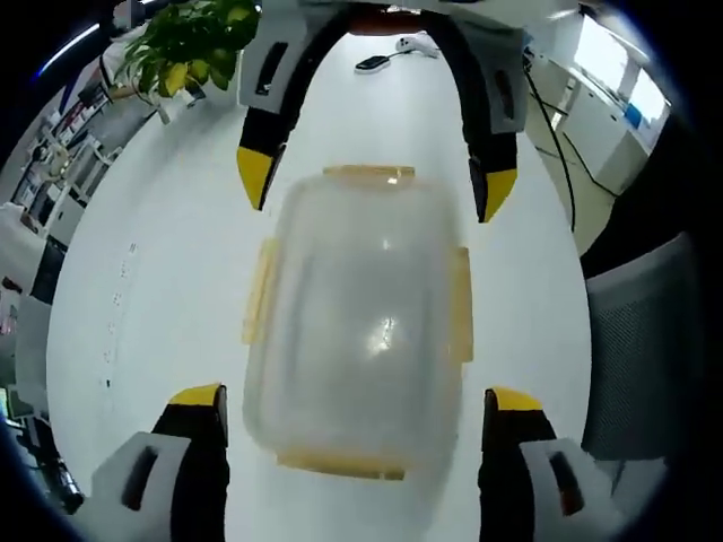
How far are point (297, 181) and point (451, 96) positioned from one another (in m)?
0.331

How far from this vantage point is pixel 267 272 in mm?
211

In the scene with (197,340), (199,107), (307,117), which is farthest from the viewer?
(199,107)

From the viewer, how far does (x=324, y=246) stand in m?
0.216

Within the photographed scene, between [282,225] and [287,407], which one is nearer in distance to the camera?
[287,407]

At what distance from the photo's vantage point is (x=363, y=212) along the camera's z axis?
0.227 metres

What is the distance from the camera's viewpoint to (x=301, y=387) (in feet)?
0.565

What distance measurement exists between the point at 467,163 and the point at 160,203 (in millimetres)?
455

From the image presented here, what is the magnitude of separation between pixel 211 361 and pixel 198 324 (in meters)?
0.042

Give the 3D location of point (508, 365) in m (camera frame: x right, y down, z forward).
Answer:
(0.127, 0.073, 0.164)

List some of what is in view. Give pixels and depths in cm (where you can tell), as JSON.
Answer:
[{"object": "clear plastic food container", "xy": [356, 328]}, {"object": "potted plant", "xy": [186, 45]}, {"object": "white desk", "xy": [170, 260], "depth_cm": 22.9}]

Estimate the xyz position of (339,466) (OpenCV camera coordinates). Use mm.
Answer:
(-16, 149, 146)

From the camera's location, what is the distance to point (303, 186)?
24.6cm

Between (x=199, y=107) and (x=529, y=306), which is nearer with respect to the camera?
(x=529, y=306)

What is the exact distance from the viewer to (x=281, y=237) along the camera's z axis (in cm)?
22.3

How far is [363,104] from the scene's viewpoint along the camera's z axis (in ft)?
1.014

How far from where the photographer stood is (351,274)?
0.204 metres

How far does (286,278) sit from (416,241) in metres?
0.122
